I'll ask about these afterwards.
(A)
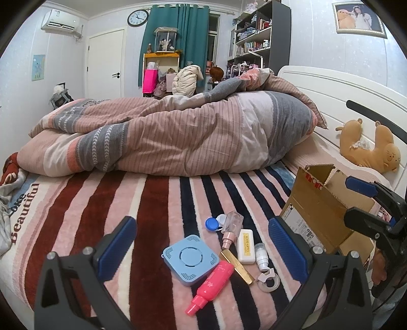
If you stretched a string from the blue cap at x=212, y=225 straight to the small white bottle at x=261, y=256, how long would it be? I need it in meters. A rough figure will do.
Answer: approximately 0.13 m
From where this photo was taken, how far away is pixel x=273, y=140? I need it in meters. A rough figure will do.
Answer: approximately 0.52 m
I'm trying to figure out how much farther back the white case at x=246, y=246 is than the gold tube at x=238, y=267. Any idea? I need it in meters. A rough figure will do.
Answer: approximately 0.04 m
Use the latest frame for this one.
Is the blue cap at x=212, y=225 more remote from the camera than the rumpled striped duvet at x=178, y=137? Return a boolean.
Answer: false
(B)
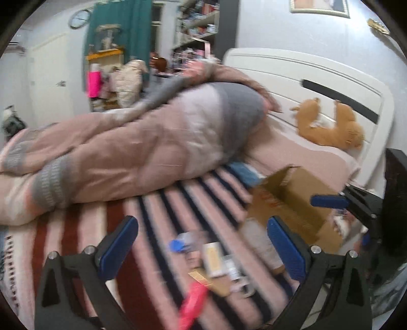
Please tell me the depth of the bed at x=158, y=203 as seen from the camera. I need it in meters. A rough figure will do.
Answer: approximately 0.44 m
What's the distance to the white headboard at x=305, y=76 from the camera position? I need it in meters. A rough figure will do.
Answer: approximately 0.66 m
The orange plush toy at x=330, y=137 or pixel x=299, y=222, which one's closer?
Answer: pixel x=299, y=222
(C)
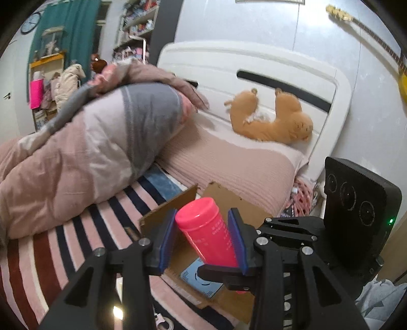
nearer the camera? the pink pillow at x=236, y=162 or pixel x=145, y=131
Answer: pixel x=145, y=131
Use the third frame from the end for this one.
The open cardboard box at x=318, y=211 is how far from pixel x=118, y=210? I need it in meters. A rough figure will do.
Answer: approximately 0.42 m
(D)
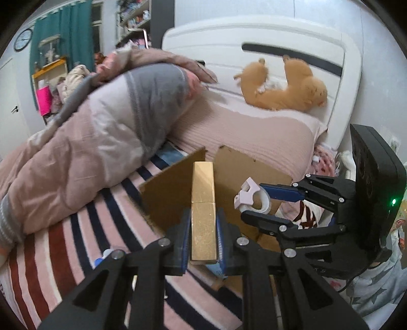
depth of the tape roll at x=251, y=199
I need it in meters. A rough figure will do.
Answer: approximately 0.16 m
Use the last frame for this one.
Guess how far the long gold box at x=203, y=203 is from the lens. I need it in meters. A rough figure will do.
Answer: approximately 0.11 m
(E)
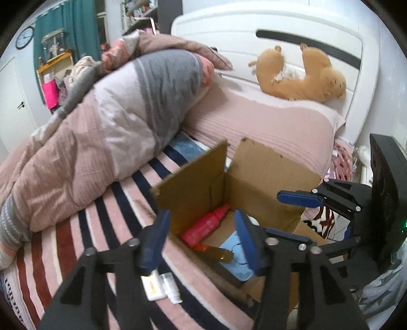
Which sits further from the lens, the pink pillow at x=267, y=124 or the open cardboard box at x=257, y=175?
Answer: the pink pillow
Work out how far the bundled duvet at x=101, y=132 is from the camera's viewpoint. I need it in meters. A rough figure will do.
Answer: approximately 0.31 m
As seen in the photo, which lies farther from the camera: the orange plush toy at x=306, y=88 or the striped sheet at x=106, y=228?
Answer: the orange plush toy
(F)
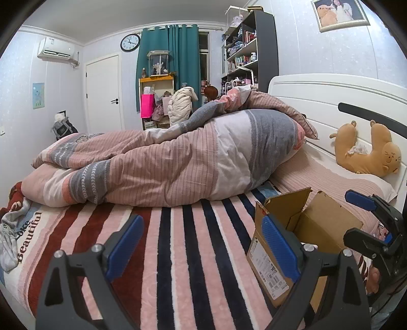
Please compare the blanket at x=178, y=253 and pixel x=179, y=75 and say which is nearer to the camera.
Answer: the blanket at x=178, y=253
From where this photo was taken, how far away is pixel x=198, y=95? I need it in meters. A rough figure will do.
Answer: approximately 2.61 m
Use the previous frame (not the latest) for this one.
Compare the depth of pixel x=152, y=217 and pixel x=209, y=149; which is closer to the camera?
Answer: pixel x=209, y=149
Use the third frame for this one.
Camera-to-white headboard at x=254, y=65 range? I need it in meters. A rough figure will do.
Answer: approximately 0.65 m
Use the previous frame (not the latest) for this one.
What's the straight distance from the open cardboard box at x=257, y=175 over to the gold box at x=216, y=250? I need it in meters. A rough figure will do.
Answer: approximately 0.14 m
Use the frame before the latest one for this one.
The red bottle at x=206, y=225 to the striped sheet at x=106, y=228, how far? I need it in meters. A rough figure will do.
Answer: approximately 0.24 m
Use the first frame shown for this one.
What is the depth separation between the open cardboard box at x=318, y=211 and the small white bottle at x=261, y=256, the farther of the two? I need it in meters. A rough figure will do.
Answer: approximately 0.05 m
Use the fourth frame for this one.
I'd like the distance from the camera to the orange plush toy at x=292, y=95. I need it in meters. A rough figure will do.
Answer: approximately 0.50 m
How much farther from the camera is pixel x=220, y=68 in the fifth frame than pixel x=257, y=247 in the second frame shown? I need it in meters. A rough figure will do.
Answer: 0.21 m
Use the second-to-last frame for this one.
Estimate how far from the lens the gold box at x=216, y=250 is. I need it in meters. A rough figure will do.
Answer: approximately 0.23 m
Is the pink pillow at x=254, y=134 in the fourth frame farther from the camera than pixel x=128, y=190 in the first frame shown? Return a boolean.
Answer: true
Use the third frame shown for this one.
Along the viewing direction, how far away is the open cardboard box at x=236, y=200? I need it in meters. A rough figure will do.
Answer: approximately 0.29 m
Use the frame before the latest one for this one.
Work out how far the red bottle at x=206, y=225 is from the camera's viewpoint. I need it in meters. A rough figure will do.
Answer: approximately 0.28 m
